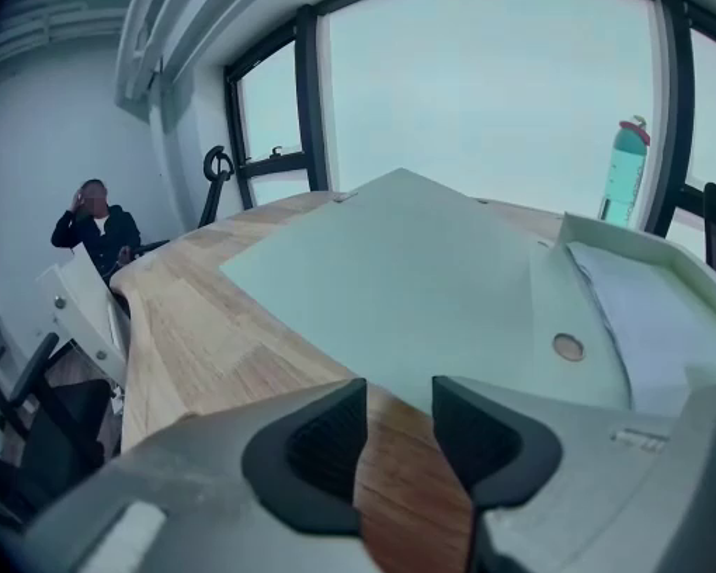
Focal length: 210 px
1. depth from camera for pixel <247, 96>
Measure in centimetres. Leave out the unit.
119.3
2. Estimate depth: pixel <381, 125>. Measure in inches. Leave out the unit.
33.1
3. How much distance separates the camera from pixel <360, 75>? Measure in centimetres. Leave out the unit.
75.1
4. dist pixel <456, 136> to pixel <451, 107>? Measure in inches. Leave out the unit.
5.0
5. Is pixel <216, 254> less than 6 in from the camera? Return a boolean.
false
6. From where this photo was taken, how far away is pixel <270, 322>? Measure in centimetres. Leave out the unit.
19.7
